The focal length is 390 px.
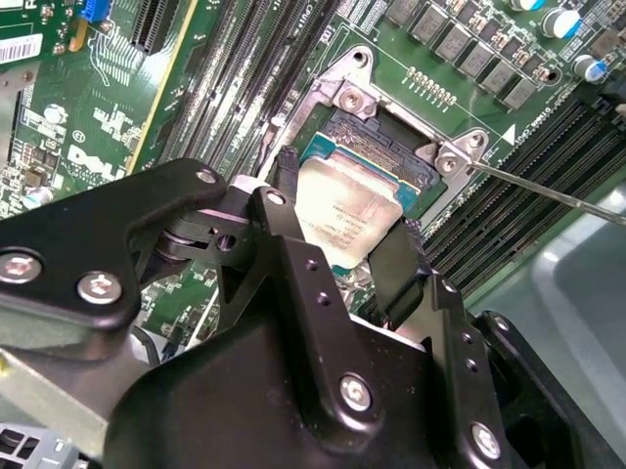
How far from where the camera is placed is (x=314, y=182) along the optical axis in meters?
0.140

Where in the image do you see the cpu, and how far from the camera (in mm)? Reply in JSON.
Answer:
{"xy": [347, 218], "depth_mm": 150}

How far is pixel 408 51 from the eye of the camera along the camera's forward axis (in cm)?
13.6

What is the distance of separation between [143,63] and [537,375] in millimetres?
163

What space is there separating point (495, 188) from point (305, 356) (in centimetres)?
12.9

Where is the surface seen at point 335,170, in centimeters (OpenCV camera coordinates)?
(0.8, -2.2, 13.8)

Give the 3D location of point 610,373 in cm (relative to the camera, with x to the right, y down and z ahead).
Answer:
(10.3, 4.9, 13.2)

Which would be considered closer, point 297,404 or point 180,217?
point 297,404

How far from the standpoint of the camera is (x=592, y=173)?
15.4cm

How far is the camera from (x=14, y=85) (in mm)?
121

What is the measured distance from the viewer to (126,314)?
0.060 metres

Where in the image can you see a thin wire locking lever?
(548,191)

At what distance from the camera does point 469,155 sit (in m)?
0.152

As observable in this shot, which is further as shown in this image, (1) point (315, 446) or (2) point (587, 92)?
(2) point (587, 92)

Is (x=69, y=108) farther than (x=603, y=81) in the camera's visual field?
Yes

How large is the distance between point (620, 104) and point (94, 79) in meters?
0.188

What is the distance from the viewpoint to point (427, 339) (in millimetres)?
98

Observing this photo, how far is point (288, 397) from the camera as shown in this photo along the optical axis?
63mm

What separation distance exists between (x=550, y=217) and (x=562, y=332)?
49mm
